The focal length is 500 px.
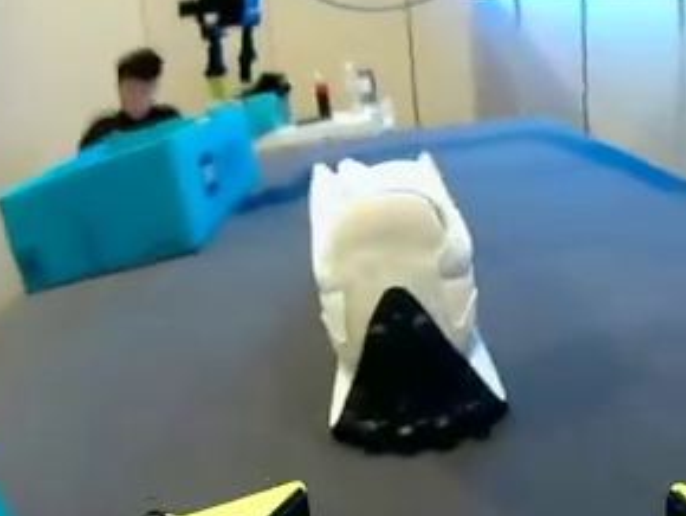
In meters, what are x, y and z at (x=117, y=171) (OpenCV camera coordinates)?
(-0.278, -0.104, 0.555)

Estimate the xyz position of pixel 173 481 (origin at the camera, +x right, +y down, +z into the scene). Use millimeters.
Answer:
(-101, 116, 247)

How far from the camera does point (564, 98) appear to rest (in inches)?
83.45

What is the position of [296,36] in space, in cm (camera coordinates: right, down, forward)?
(-29.7, -112.7, 241.8)

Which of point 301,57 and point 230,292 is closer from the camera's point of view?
point 230,292

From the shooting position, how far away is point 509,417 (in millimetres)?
240

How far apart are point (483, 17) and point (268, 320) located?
2156 mm

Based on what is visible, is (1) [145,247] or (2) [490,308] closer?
(2) [490,308]

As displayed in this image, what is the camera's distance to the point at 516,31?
81.23 inches

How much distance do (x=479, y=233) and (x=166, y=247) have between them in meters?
0.369

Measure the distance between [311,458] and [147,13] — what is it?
119.85 inches

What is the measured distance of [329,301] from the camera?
0.775ft

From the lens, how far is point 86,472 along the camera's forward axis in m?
0.265

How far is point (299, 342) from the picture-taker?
35.7 cm

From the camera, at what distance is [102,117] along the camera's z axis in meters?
1.995

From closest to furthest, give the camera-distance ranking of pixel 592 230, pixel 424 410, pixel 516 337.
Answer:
pixel 424 410 < pixel 516 337 < pixel 592 230

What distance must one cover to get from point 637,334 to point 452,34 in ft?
7.235

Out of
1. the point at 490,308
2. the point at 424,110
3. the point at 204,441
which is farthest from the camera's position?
the point at 424,110

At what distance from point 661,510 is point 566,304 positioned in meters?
0.190

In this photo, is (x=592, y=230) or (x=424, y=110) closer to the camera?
(x=592, y=230)

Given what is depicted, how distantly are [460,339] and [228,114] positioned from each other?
654mm

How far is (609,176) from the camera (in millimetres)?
612

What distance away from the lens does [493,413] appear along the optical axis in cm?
23.7
